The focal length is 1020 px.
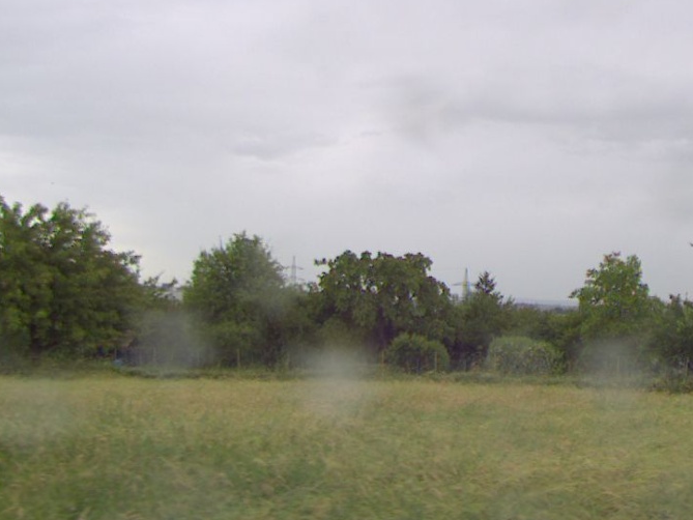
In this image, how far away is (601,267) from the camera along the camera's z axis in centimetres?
5338

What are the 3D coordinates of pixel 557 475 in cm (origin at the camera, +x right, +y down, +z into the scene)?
(183, 180, 863)

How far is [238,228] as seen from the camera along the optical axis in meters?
62.0

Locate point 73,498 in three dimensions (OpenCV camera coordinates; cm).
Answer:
(-188, 160, 721)

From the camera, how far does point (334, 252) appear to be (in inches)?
2205

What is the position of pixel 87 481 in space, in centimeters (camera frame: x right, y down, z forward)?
(-177, 147, 714)

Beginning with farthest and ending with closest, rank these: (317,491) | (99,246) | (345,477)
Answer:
(99,246) > (345,477) > (317,491)

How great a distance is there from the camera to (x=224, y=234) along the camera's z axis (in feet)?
205

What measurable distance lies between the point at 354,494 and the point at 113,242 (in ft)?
113

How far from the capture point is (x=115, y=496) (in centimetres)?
702

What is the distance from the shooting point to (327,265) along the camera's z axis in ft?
184

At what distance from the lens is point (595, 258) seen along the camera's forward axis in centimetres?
5376

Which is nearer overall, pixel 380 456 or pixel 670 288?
pixel 380 456

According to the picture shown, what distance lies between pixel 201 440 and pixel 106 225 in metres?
32.7

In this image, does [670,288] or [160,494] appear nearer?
[160,494]

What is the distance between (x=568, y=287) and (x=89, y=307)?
25.9m

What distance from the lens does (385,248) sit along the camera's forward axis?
2321 inches

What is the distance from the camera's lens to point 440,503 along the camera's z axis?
7.52 meters

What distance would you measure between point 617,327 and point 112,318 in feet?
87.9

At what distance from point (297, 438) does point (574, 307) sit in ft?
154

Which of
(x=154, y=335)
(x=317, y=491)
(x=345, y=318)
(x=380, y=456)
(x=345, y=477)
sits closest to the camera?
(x=317, y=491)

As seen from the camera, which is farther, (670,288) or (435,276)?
(435,276)

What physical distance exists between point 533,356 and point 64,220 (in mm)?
21771
